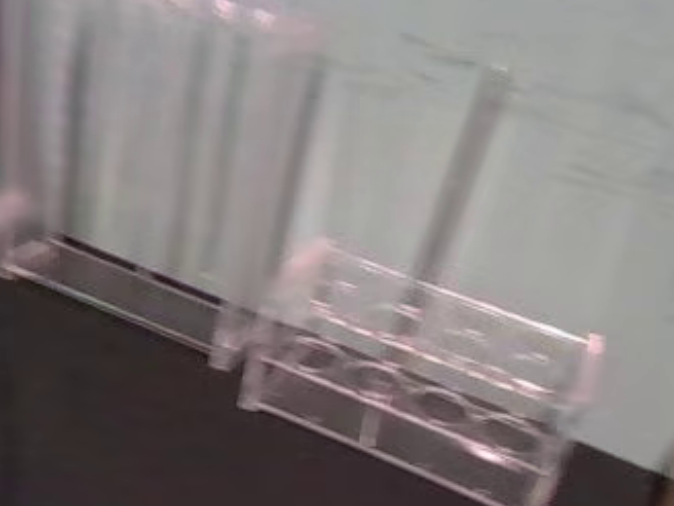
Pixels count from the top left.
[request] Not the pixel distance, the real one: how far is point (x=130, y=416) from point (x=204, y=311)? Round it.
[reply] 11 cm
[request] Order point (x=253, y=3) and point (x=204, y=311) by distance to the camera: which is closest?
[reply] point (x=253, y=3)
[request] what is distance of point (x=214, y=393) to the camera
Round it.
[reply] 42 cm
[request] Could you estimate how far point (x=664, y=367) is from the camera? Round it.
[reply] 42 cm
[request] Find the depth of point (x=130, y=416). Round it.
[reply] 38 cm
[request] How long would a straight line from point (x=533, y=128) to point (x=664, y=367) be? Round it.
[reply] 14 cm
[request] Is point (x=216, y=441) out past 90 cm from the camera?
[reply] no
[request] Please verify whether the lens is less than 100 cm from point (x=533, y=128).
[reply] yes
